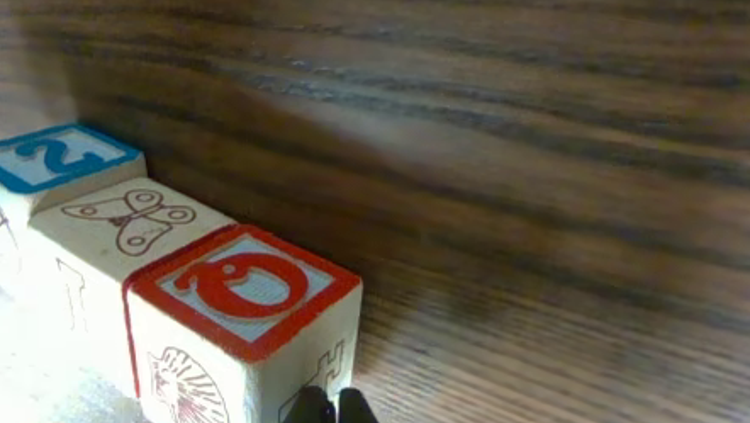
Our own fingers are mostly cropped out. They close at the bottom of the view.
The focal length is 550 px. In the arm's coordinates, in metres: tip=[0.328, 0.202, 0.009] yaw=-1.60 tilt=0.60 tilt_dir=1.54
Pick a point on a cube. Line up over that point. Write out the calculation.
Cube: at (243, 306)
Going straight down, the gripper lands at: (379, 358)
Gap right in the picture ≈ -0.013 m
Gap up in the picture ≈ 0.020 m
Picture right, in the arm's axes = (cos(yaw), sin(yaw)) = (cos(-1.60), sin(-1.60)) = (-0.029, -1.000)
Picture up, in the arm's axes = (-sin(yaw), cos(yaw)) = (1.000, -0.029)
Move = gap right × picture right + gap up × picture up = -0.013 × (-0.029, -1.000) + 0.020 × (1.000, -0.029) = (0.020, 0.012) m
Target = tip + move = (0.328, 0.202) + (0.020, 0.012) = (0.348, 0.214) m
Length of the move = √(0.020² + 0.012²) = 0.023 m
Lined up before moving (within 0.02 m)? 0.023 ≥ 0.02, so no
